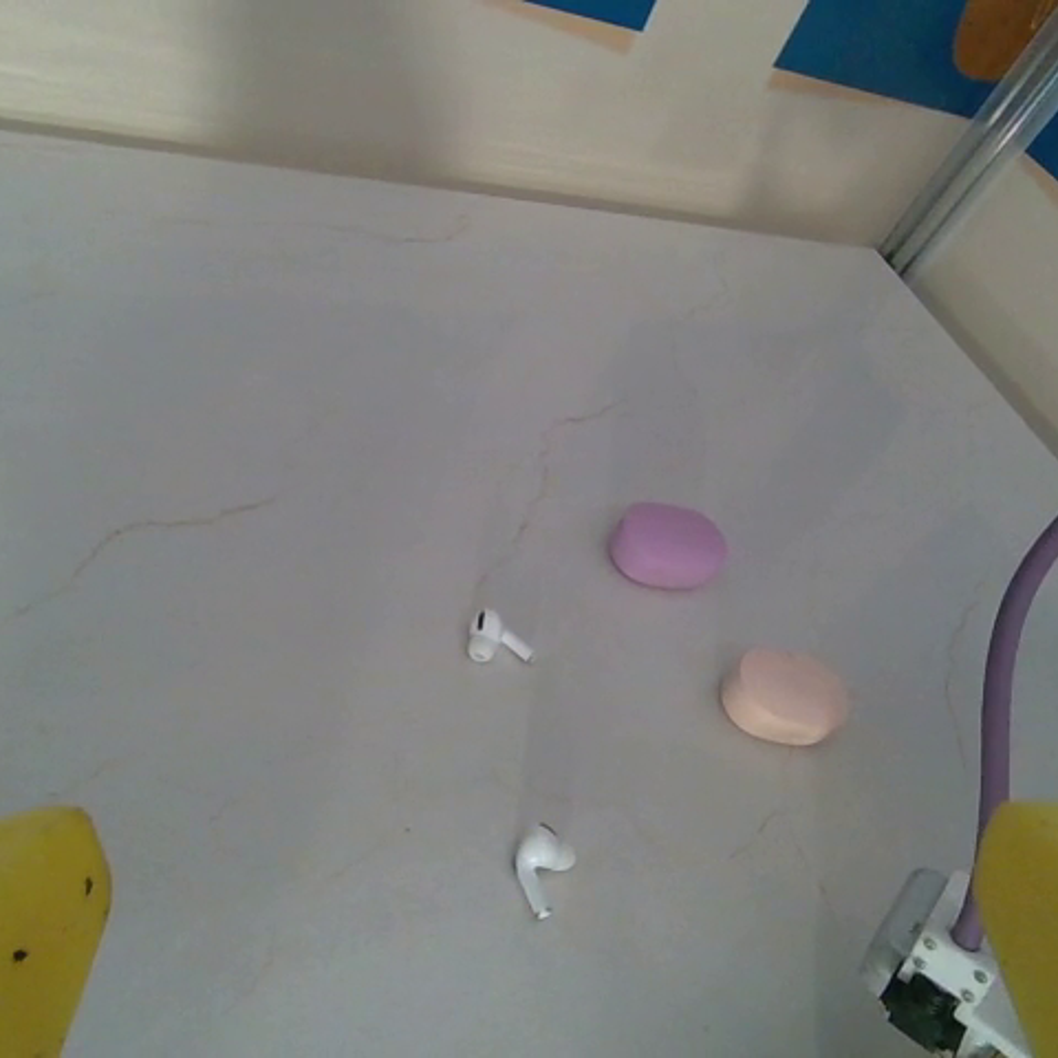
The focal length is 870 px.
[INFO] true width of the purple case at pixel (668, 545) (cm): 6
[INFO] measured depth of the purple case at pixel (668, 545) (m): 0.43
